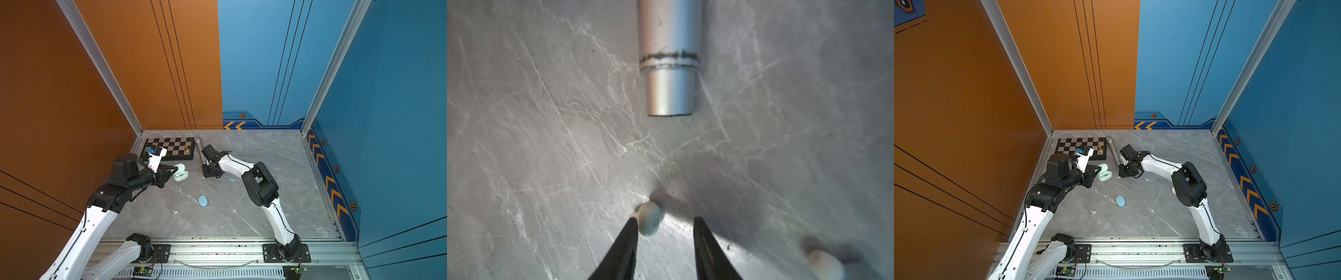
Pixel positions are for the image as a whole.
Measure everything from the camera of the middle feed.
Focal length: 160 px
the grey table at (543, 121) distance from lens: 5 inches
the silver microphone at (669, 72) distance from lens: 3 inches
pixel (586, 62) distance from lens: 5 inches
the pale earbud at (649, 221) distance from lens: 4 inches
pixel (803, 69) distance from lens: 3 inches
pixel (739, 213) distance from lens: 4 inches
